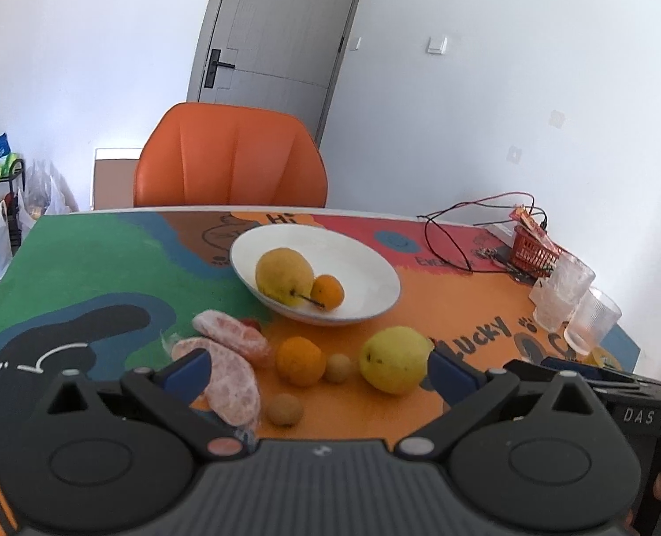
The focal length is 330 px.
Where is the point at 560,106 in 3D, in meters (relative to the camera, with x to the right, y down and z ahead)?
(0.719, -0.503, 0.738)

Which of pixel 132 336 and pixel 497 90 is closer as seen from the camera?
pixel 132 336

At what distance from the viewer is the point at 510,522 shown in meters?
0.035

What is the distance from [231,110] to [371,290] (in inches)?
25.24

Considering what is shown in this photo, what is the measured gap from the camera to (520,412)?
8.0cm

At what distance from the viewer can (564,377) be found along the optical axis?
0.258 ft

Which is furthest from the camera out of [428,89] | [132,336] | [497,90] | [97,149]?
[97,149]

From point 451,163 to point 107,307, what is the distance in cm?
121.4

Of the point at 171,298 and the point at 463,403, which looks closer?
the point at 463,403

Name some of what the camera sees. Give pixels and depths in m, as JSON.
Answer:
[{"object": "pear", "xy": [283, 277], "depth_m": 0.307}, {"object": "orange", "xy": [328, 291], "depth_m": 0.332}, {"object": "white bowl", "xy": [369, 262], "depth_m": 0.441}, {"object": "colourful table", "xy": [105, 262], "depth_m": 0.336}]

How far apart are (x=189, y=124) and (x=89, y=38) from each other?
131.8 centimetres

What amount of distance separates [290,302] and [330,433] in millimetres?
128

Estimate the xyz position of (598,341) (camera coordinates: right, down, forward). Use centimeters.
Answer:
(46.9, 12.5, 41.7)

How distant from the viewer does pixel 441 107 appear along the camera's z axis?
1174 millimetres

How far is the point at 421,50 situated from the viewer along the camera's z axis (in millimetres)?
1212

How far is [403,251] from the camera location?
0.592 metres

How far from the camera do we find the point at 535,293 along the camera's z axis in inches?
21.50

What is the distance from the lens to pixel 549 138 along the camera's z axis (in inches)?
31.30
